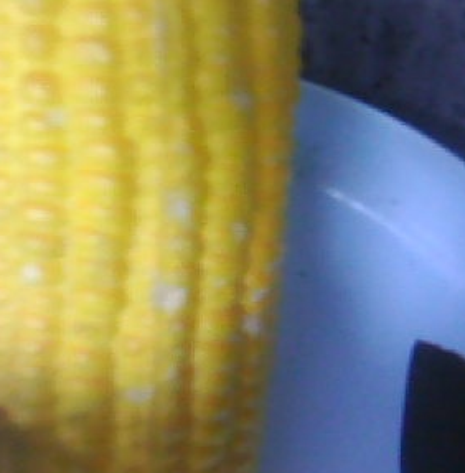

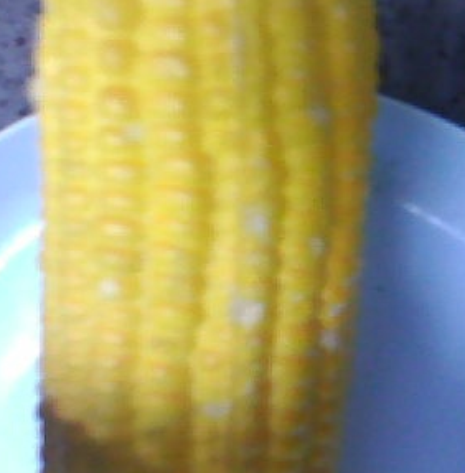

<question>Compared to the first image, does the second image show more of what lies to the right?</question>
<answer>no</answer>
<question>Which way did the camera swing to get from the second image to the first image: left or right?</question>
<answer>right</answer>
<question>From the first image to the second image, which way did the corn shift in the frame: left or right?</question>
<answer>right</answer>
